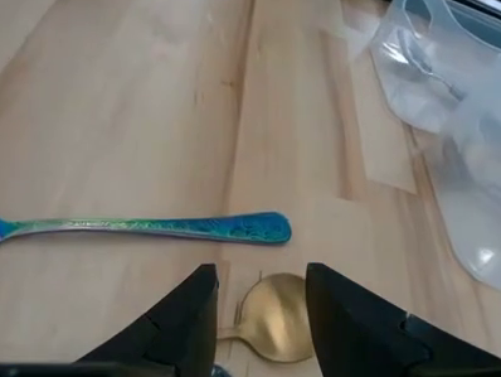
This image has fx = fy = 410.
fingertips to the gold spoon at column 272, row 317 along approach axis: 0.06 m.
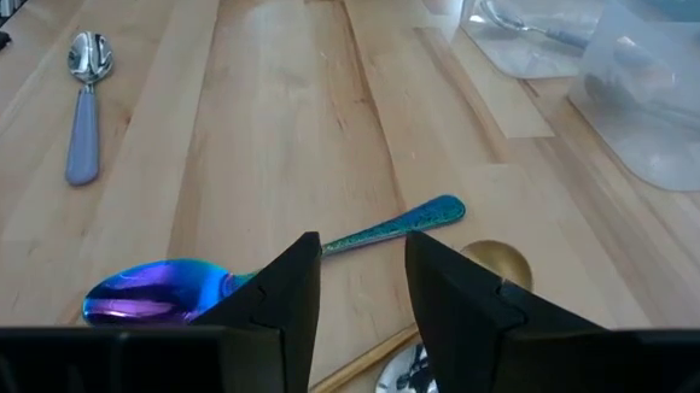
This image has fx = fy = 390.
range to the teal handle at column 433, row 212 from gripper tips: 0.14 m.
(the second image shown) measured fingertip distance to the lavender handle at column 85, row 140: 0.24 m.
